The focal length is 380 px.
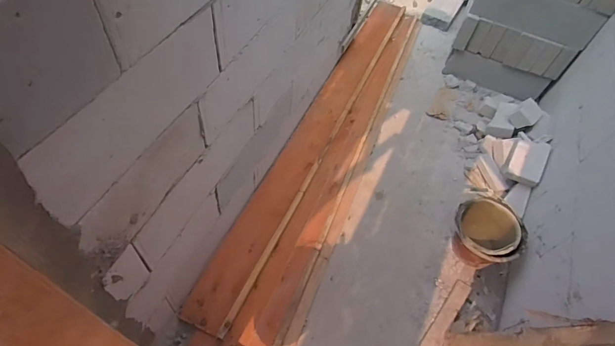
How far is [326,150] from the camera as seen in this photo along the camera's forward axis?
1.765 m

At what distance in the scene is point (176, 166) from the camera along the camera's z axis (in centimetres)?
97.0

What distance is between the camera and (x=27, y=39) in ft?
1.639

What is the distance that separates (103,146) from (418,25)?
228.8 centimetres

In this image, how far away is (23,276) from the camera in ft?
1.088

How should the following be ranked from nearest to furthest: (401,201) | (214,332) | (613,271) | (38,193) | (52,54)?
(52,54) → (38,193) → (613,271) → (214,332) → (401,201)

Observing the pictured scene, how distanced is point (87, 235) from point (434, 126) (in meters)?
1.693

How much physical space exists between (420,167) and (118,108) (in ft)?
4.959

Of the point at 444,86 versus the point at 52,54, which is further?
the point at 444,86

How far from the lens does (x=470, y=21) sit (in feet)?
6.264

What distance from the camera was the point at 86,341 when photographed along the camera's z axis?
46.1 centimetres

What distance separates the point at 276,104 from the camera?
1.475 meters

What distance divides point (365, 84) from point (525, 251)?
1129mm

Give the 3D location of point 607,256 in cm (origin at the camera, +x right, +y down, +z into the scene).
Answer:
(81.0, 22.5, 102.1)

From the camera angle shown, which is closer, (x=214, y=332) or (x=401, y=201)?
(x=214, y=332)

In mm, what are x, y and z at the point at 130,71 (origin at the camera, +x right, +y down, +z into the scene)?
(-325, -186, 694)

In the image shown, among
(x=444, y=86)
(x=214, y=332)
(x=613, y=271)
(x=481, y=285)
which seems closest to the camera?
(x=613, y=271)

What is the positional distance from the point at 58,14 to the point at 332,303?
4.087ft

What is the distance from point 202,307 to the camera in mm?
1357

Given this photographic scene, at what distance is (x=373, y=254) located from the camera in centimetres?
154.9

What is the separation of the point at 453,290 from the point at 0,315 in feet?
4.860

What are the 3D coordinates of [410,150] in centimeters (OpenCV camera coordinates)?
(52.7, -11.5, 193.4)

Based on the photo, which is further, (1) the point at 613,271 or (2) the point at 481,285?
(2) the point at 481,285
